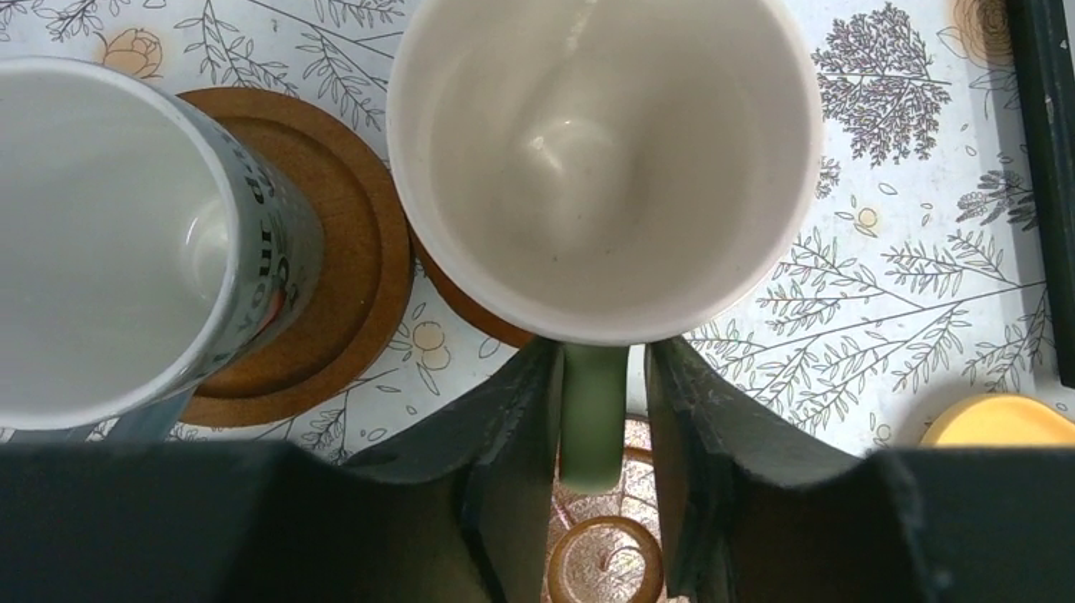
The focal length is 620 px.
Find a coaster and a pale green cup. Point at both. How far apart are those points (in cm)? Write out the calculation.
Coaster: pixel (288, 377), depth ≈ 19.8 cm
Pale green cup: pixel (605, 115), depth ≈ 17.3 cm
Gap across the image ≈ 12.9 cm
Depth gap = 19.8 - 17.3 = 2.5 cm
Distance = √(gap across the image² + depth gap²) = √(12.9² + 2.5²) = 13.1 cm
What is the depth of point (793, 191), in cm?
11.8
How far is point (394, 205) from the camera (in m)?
0.203
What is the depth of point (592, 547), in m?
0.215
